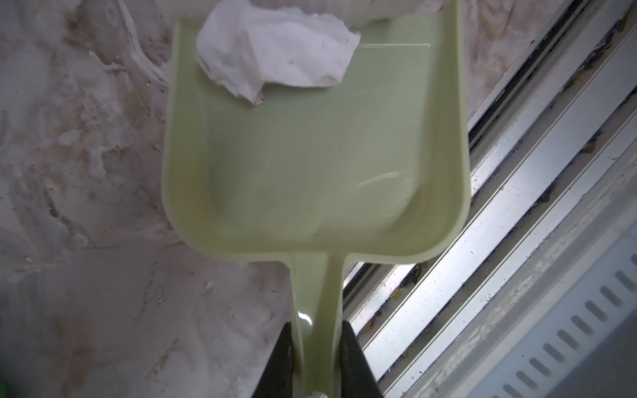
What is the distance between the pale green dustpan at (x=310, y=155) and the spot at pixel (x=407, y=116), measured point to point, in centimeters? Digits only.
5.2

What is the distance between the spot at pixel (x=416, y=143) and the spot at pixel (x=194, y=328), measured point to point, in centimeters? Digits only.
16.2

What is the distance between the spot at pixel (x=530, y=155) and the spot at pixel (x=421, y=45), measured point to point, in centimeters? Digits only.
8.1

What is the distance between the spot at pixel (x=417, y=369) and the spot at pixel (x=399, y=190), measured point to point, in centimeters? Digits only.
10.9

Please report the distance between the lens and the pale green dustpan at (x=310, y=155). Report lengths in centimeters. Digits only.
11.1

